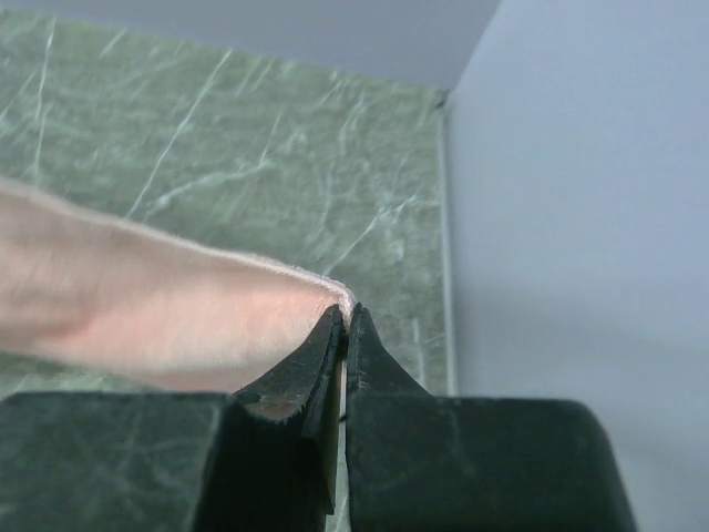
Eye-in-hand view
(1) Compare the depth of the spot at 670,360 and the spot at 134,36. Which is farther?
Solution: My answer is the spot at 134,36.
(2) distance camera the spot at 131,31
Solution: Roughly 62.9 cm.
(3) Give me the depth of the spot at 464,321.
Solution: Maybe 56.1 cm.
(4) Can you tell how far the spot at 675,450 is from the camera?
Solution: Maybe 26.9 cm.
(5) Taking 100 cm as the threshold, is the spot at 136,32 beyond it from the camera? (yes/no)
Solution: No
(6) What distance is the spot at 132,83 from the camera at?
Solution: Roughly 59.5 cm.
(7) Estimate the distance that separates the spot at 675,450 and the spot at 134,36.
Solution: My estimate is 77.8 cm.
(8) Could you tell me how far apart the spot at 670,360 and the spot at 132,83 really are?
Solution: About 68.2 cm.
